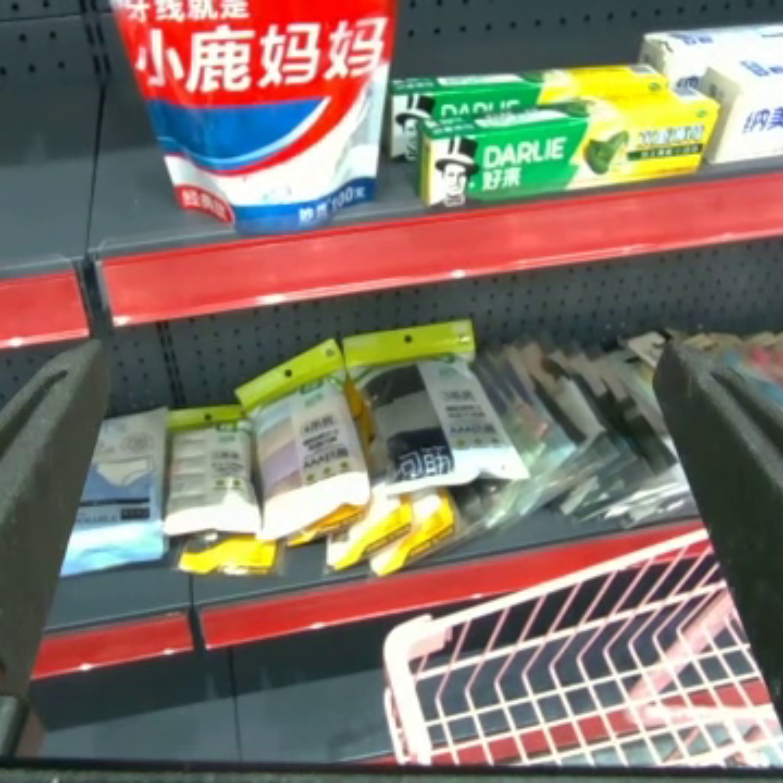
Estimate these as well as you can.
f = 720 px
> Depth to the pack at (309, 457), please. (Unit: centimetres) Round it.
78 cm
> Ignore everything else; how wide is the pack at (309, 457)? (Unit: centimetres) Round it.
12 cm
